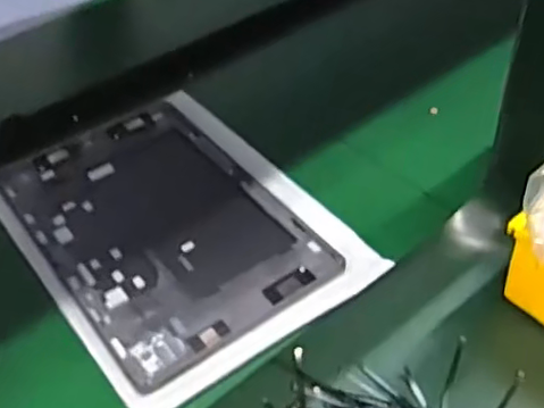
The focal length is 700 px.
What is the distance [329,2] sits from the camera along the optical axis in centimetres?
78.1

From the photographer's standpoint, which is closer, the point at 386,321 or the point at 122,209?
the point at 386,321

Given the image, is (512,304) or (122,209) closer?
(512,304)

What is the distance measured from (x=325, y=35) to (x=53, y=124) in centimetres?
29.5

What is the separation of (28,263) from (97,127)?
15.8 centimetres

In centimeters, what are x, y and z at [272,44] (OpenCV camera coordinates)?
(0.0, -16.5, 71.8)

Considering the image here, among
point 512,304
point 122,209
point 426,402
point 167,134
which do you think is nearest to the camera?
point 426,402

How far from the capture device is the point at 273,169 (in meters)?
0.573

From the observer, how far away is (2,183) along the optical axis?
0.567 meters

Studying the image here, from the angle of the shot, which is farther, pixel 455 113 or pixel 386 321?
pixel 455 113

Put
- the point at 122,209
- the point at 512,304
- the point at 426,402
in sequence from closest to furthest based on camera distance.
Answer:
1. the point at 426,402
2. the point at 512,304
3. the point at 122,209

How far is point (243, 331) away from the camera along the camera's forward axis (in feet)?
1.501

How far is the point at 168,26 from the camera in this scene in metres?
0.926

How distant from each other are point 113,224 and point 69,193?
54 mm

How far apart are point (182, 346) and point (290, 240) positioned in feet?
0.375

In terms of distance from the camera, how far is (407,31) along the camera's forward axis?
74.7cm

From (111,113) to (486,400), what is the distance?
40.0 centimetres

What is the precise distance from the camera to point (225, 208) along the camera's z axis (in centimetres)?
54.4

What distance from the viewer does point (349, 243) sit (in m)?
0.513

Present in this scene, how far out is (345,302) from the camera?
18.30 inches

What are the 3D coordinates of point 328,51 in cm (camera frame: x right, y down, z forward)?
(5.9, -15.7, 71.4)

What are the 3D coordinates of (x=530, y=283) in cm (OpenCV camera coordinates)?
(16.3, 5.0, 43.8)

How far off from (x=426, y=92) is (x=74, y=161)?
32.8 cm
